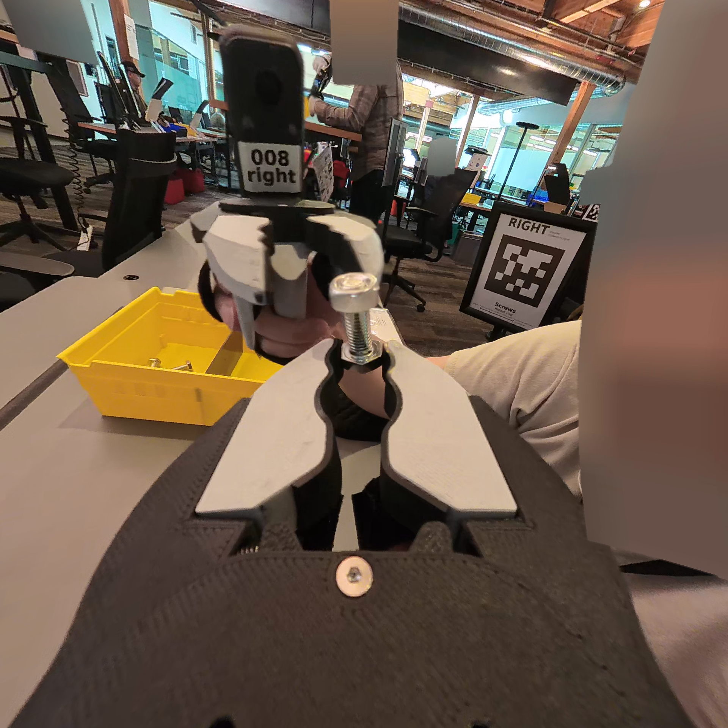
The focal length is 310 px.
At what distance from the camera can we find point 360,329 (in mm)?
115

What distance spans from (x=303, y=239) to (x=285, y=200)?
37 millimetres

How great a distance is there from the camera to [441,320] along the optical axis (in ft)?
8.52

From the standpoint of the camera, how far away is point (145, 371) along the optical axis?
35.2 cm

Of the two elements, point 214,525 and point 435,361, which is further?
point 435,361

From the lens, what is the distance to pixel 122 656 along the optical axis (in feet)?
0.14

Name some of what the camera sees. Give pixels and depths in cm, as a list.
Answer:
- steel bolt (356,323): 11.3 cm
- steel nut (361,353): 12.1 cm
- yellow bin (129,386): 36.8 cm
- grey table (58,492): 32.2 cm

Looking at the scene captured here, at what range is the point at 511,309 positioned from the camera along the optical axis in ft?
2.80

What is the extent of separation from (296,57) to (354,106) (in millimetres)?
1906

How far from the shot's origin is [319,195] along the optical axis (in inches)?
105.52

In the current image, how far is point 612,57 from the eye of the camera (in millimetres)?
4751

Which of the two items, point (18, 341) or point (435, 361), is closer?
point (435, 361)

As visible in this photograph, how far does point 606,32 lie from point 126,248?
7.53 m

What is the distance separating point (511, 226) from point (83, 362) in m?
0.89

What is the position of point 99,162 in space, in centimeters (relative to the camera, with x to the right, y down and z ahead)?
(-373.5, -284.6, 431.3)

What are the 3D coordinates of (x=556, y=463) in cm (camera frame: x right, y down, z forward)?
(20.9, 10.8, 33.2)

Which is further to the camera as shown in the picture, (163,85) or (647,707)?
(163,85)

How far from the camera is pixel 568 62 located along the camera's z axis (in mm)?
4708
